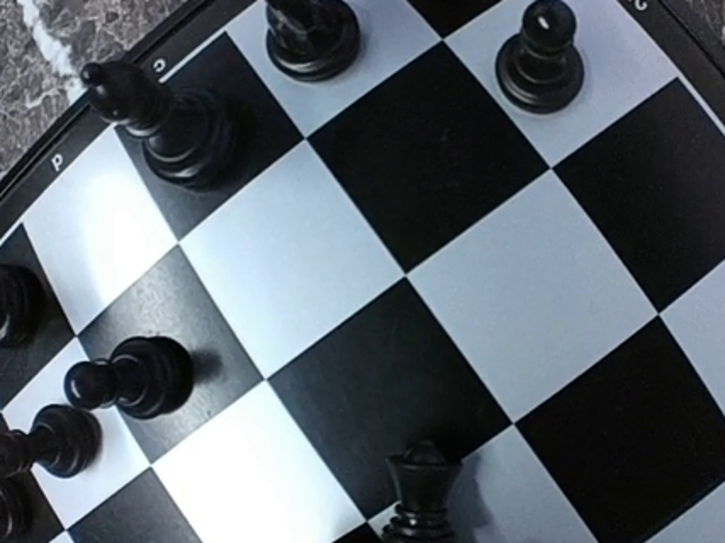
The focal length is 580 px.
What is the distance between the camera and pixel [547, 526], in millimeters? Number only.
91
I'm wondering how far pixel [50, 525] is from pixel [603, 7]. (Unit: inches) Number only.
6.3
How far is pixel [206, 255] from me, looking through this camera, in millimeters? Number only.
108
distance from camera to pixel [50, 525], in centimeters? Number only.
11.2
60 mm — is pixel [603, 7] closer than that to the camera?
No
